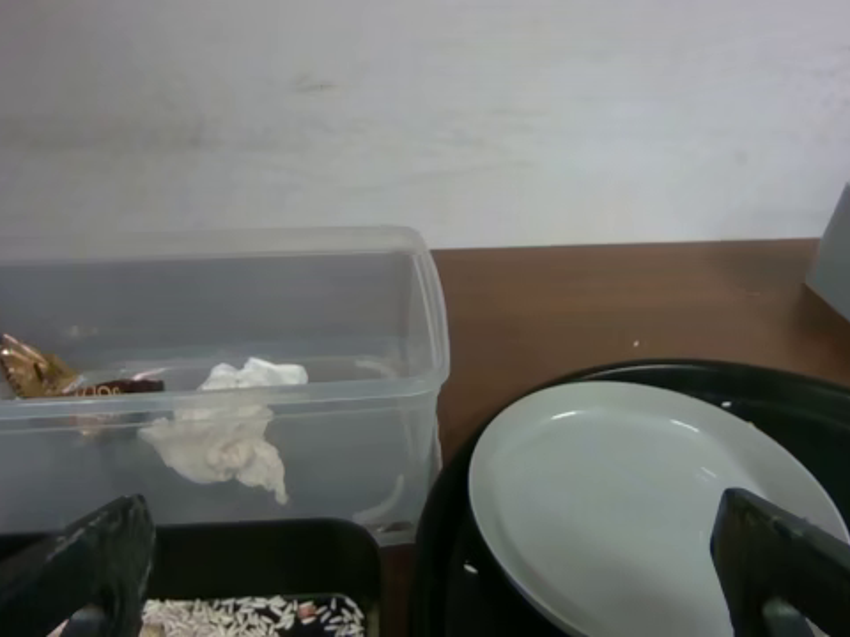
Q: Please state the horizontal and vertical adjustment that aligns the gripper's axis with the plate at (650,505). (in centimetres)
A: Shift 11.8 cm to the right and 16.1 cm down.
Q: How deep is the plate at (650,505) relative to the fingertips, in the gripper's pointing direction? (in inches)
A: It's 6.7 in.
